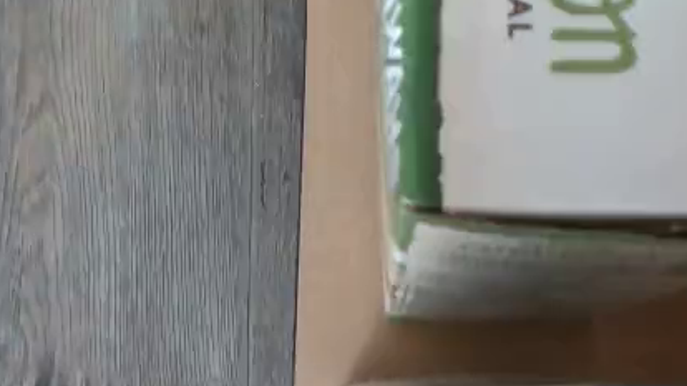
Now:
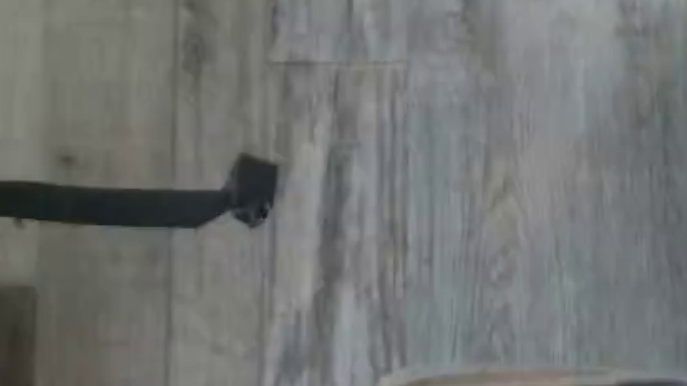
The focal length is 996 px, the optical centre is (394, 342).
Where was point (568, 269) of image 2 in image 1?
[114, 200]
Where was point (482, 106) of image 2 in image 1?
[16, 6]
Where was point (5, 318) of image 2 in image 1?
out of view
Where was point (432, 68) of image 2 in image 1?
out of view
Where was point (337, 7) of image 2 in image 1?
out of view
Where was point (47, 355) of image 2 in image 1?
out of view
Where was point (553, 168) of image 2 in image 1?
[98, 80]
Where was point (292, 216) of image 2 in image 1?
out of view
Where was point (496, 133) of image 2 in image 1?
[33, 37]
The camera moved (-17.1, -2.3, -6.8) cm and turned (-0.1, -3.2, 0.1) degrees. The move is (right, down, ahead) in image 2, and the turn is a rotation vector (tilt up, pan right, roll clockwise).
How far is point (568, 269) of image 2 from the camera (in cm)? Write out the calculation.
In image 1: (114, 200)
Lens distortion: small
Without the rotation = (114, 200) rotated by (0.1, 3.2, -0.1) degrees = (173, 201)
Parallax in x = 173 - 568 = -395 px
Pixels from centre = 173 - 394 = -221 px
Depth = (focal length * move right - pixels from centre * move ahead) / parallax = (996 * (-17.1) - (-221) * (-6.8)) / (-395) = (-17031.6 - 1502.8) / (-395) = -18534.4 / (-395) = 46.9 cm
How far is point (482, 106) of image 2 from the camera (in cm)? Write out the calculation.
In image 1: (16, 6)
Lens distortion: small
Without the rotation = (16, 6) rotated by (0.1, 3.2, -0.1) degrees = (78, 11)
Parallax in x = 78 - 482 = -404 px
Pixels from centre = 78 - 394 = -316 px
Depth = (focal length * move right - pixels from centre * move ahead) / parallax = (996 * (-17.1) - (-316) * (-6.8)) / (-404) = (-17031.6 - 2148.8) / (-404) = -19180.4 / (-404) = 47.5 cm
